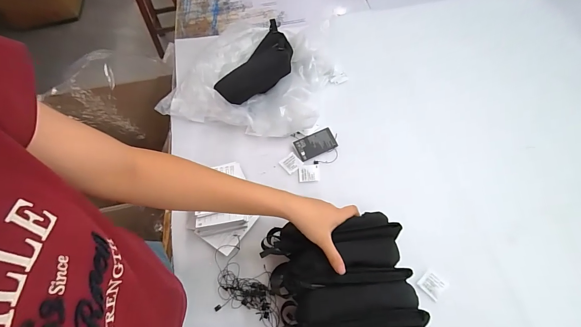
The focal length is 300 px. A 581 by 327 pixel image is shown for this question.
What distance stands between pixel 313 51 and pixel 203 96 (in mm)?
290

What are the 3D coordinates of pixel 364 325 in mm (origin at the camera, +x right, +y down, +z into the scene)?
(105, 230, 427)

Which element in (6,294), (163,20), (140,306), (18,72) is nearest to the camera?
(6,294)

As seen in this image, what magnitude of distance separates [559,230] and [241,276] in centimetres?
57.5

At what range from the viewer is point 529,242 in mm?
547

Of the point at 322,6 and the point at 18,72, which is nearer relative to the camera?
the point at 18,72

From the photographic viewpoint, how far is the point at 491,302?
0.534 meters

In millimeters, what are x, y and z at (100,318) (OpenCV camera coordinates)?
(-152, 124, 240)

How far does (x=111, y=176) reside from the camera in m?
0.328

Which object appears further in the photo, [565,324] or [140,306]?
[565,324]

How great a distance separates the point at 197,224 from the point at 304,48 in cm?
49.3

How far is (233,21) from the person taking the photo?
92.1cm

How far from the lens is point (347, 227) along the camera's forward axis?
48.4 centimetres

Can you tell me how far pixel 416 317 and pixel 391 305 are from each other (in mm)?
36

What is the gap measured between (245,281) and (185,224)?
0.563ft

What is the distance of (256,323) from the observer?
1.633ft

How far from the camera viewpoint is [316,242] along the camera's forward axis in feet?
1.437

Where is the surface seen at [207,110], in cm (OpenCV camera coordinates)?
(-20.2, -12.7, 72.9)

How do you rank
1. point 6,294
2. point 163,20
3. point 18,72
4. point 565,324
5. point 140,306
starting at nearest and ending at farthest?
1. point 6,294
2. point 18,72
3. point 140,306
4. point 565,324
5. point 163,20

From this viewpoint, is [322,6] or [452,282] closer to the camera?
[452,282]

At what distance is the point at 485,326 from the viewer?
519 mm

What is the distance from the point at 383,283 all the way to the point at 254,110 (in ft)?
1.435

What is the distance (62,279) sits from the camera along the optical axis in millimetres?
212
